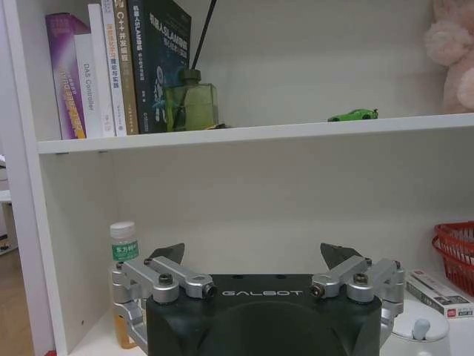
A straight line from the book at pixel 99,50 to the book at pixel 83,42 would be 3.3 cm long.
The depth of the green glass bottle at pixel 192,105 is 52.8 cm.
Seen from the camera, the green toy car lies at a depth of 48.7 cm.
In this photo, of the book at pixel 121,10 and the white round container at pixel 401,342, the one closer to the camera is the white round container.
